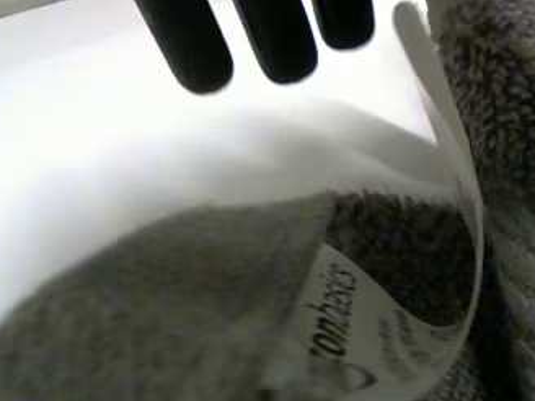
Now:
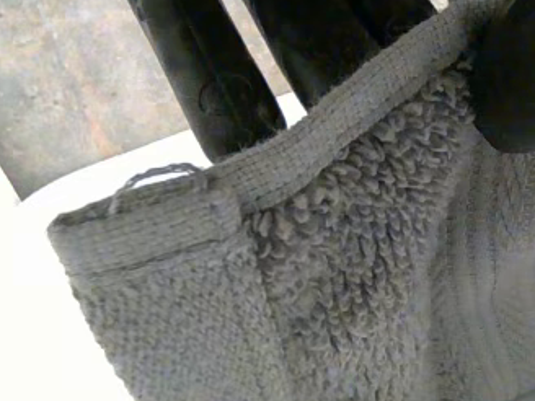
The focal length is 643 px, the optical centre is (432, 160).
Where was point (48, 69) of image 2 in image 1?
out of view
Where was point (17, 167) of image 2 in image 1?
out of view
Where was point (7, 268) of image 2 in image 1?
out of view
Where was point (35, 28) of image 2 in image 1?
out of view
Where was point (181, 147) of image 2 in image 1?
out of view
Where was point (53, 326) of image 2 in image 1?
out of view
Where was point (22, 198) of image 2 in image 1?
out of view
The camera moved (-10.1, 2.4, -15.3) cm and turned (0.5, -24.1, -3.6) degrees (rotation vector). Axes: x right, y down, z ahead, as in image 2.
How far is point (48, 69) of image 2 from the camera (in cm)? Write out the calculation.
In image 1: out of view, so can't triangulate
Estimated depth ~ 58.2 cm
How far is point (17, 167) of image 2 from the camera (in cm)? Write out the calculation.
In image 1: out of view, so can't triangulate
Estimated depth ~ 59.9 cm
